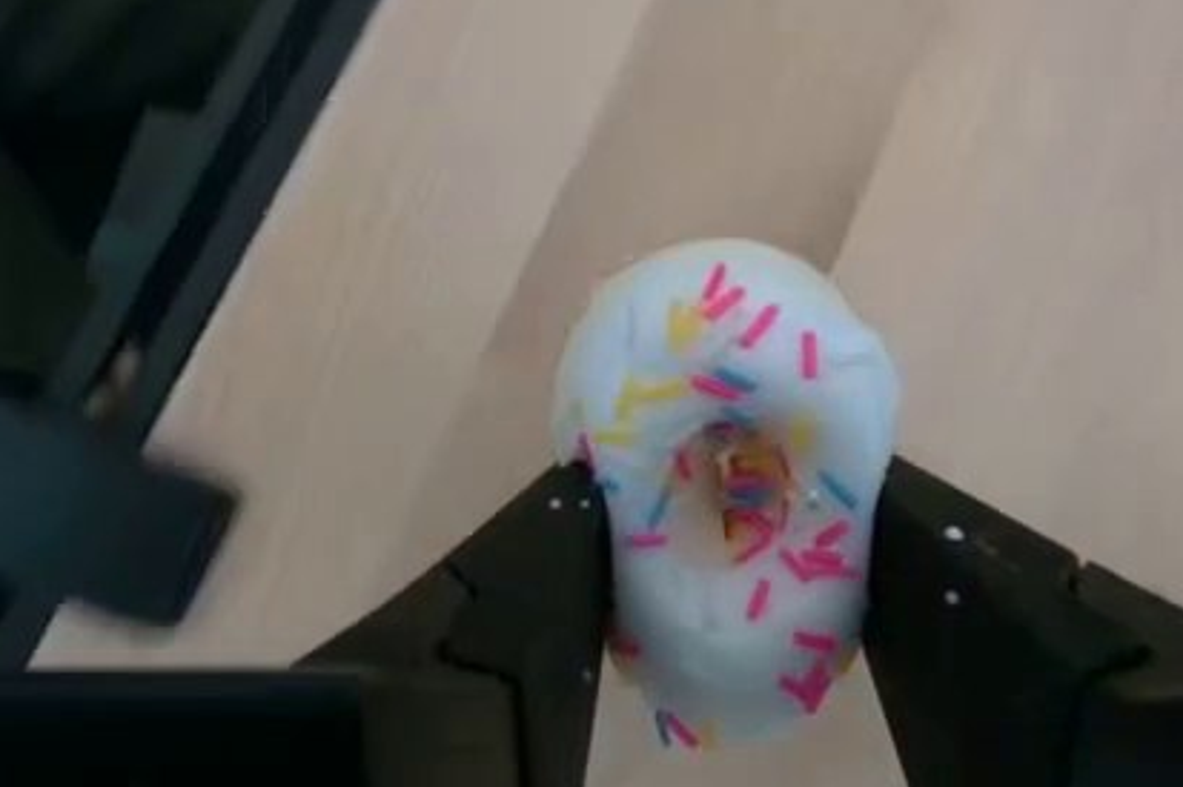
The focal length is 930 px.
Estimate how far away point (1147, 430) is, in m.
0.141
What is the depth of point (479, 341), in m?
0.146
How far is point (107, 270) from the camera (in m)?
0.148
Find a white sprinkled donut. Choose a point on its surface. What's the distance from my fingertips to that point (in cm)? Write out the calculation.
Where the fingertips would meet: pixel (729, 481), depth: about 10.9 cm
White sprinkled donut: pixel (726, 376), depth: about 9.2 cm
Forward = object depth - fingertip depth = 9.2 - 10.9 = -1.7 cm
Right of the fingertips: about -0.2 cm
Down from the fingertips: about -1.3 cm
Total distance = sqrt(forward^2 + right^2 + down^2) = sqrt((-1.7)^2 + (-0.2)^2 + (-1.3)^2) = 2.1 cm
